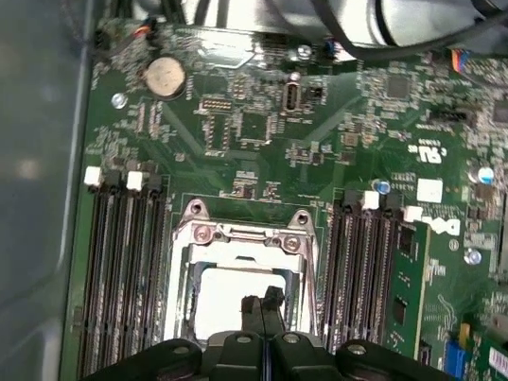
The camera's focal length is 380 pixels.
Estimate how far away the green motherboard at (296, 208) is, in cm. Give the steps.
True span ≈ 22.7 cm
Opposite edges: (79, 201), (503, 215)
Span in pixels = √((503 − 79)² + (215 − 201)²) = 424 px
Distance = focal length × true span / span in pixels = 380 × 22.7 / 424 = 20.3 cm
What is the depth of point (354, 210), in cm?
18.8
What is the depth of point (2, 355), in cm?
14.8
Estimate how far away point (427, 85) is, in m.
0.20
